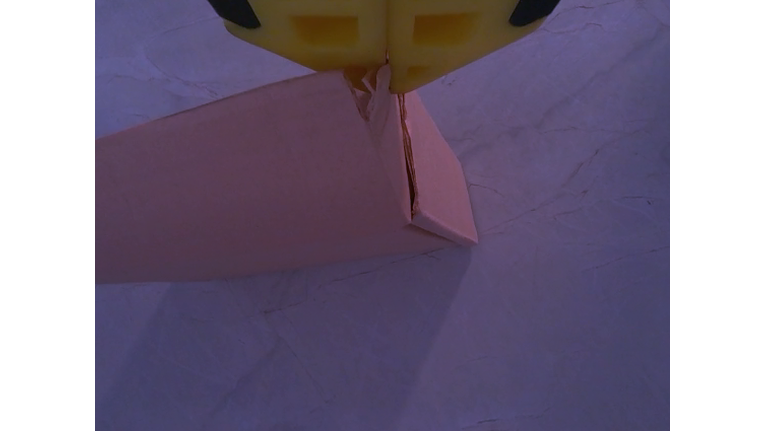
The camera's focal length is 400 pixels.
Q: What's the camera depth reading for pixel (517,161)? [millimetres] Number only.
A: 183
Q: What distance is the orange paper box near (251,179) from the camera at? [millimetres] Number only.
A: 101
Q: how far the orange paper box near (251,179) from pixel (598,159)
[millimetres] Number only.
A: 146
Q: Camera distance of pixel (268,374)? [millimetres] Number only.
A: 216
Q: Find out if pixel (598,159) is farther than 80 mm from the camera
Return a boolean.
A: True
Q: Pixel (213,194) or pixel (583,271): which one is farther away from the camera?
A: pixel (583,271)
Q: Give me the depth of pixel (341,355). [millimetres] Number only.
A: 203
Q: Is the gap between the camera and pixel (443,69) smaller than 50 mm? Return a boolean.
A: False
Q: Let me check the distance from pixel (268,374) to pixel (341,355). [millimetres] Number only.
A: 45
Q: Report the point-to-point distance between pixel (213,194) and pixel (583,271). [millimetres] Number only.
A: 148
